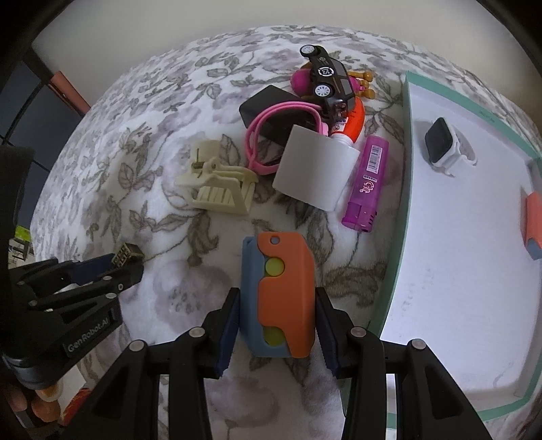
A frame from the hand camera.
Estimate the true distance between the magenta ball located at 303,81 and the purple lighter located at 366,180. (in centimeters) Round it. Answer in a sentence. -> That's roughly 11 centimetres.
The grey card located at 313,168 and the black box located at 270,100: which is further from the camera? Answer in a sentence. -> The black box is further away.
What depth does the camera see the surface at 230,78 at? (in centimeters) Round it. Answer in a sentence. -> It's about 21 centimetres away.
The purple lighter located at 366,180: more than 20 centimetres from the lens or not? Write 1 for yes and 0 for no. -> 0
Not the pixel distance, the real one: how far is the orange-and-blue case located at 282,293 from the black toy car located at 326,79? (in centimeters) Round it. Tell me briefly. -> ~14 centimetres
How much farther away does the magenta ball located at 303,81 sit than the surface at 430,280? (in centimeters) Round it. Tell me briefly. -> 4 centimetres behind.
